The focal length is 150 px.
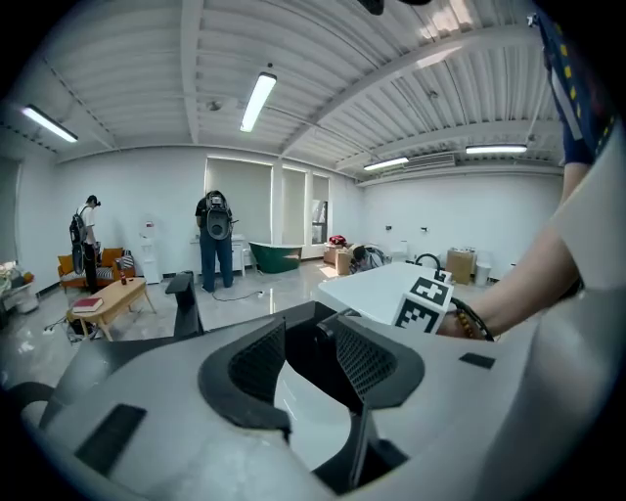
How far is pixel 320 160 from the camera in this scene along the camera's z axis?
3.82 metres

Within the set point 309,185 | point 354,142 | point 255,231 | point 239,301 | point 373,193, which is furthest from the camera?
point 373,193

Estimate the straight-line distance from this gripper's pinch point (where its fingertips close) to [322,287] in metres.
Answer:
1.07

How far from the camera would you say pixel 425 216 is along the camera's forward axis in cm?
351.0

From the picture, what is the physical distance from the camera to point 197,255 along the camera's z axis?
236.3cm

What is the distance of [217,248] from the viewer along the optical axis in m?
2.12

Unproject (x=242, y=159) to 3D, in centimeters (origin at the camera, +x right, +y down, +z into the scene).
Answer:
(-164.1, -207.7, 299.2)

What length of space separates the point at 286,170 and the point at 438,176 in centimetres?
416.8

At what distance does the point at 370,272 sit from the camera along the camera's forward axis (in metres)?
1.52

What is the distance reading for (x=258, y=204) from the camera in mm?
3468

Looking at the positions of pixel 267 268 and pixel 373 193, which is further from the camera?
pixel 373 193

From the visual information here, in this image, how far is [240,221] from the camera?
10.694 feet

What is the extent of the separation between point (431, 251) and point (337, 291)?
3.96m

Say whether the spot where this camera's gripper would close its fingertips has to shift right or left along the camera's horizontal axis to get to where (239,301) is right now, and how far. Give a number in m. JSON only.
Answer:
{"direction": "left", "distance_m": 1.033}

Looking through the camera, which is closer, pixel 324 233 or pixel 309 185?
pixel 309 185

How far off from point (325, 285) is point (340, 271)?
7.172 feet

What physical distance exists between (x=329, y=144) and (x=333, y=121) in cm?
84.0

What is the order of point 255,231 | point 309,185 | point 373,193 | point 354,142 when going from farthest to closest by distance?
point 373,193 → point 309,185 → point 255,231 → point 354,142

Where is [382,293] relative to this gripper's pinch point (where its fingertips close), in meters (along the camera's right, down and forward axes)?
(0.525, 0.286, 0.910)

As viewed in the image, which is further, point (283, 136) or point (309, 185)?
point (309, 185)

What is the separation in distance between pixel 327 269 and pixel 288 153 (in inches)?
117.37

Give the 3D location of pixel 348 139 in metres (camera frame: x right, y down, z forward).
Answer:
(0.730, -2.152, 2.494)

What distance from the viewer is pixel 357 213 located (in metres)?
5.20

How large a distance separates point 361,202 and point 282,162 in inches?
125.66

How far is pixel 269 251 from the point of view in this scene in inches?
119.21

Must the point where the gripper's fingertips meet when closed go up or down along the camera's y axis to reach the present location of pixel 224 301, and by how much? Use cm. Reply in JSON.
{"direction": "down", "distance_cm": 71.0}

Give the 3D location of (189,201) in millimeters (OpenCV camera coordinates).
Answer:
(-2548, -978, 2480)
